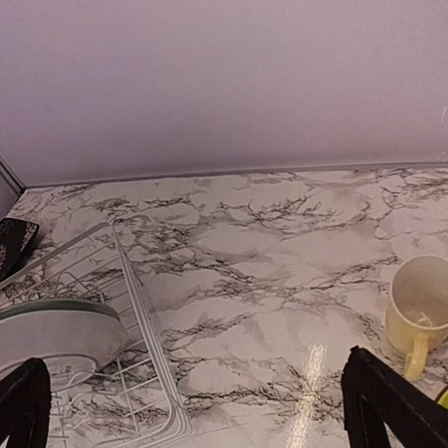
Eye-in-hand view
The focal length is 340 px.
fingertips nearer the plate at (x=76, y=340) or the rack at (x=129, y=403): the plate
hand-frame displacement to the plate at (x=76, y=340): 4.5 inches to the left, 6.7 inches down, 6.4 inches forward
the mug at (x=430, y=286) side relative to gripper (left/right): right
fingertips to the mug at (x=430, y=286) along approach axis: 6.4 inches
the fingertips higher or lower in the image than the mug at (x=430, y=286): lower
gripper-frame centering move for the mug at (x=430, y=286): 9.8 inches to the right, 4.4 inches down
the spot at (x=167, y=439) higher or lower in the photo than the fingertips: lower
